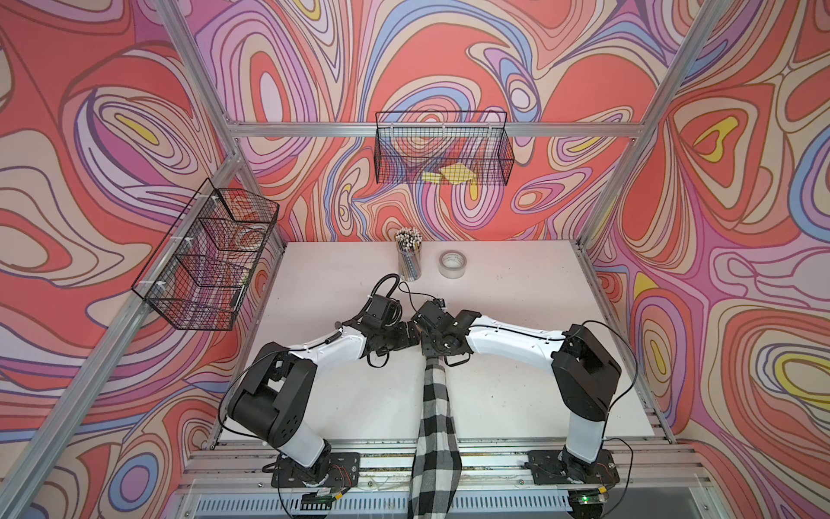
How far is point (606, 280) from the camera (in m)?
1.13
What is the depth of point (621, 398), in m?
0.52
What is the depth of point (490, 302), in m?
1.06
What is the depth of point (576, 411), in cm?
51.0
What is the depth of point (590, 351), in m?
0.50
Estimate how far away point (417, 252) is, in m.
1.02
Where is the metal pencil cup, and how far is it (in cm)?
(408, 239), 98.5 cm
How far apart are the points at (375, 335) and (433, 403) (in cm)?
26.9
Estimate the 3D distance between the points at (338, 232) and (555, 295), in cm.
82.5
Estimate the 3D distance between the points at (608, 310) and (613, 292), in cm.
6.4
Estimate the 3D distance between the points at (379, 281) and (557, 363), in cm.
42.6
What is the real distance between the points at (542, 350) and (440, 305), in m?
0.34
